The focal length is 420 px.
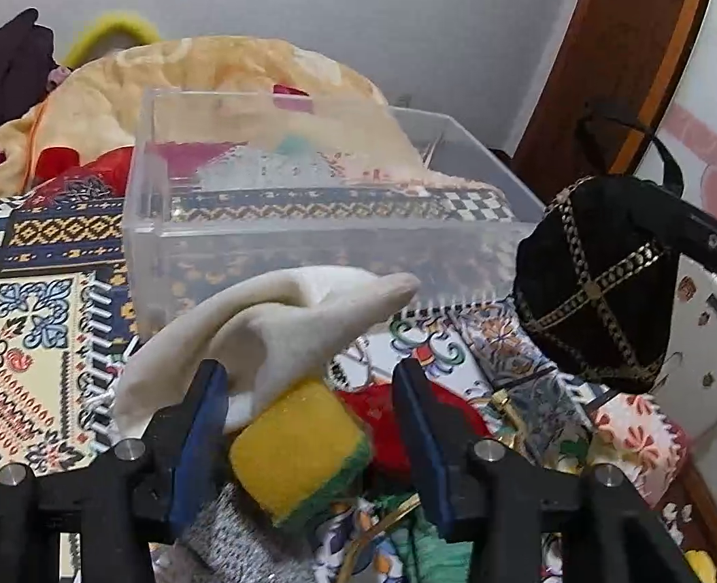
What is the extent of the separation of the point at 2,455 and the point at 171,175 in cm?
23.4

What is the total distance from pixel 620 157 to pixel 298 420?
4.764 ft

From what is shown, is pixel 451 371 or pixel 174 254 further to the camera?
pixel 451 371

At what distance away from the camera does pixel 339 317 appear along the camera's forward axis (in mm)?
122

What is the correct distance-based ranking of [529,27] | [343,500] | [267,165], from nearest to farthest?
[343,500] → [267,165] → [529,27]

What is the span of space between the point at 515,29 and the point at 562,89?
41.9cm

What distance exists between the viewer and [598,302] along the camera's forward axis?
15.5 cm

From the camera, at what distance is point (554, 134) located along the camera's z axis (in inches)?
79.26

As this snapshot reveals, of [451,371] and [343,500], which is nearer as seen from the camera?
[343,500]

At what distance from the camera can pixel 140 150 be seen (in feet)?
0.599

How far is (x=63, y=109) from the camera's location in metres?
0.519

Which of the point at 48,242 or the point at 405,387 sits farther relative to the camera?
the point at 48,242

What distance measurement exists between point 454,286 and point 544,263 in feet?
0.303

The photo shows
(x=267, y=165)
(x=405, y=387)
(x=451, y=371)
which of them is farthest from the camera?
(x=267, y=165)

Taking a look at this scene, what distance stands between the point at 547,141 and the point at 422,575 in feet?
7.806

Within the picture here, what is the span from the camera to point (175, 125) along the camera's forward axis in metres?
0.262

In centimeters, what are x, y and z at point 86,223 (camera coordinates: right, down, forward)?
(-18.5, -4.4, 23.9)

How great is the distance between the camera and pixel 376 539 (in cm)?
16.2

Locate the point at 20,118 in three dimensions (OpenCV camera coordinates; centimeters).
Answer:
(-57.0, -29.0, 49.3)

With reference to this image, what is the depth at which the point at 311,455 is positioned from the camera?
119mm

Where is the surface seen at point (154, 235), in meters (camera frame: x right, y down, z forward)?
(-0.080, -0.021, 0.150)

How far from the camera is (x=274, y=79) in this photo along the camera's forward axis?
723 mm

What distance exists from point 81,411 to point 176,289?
0.076 m
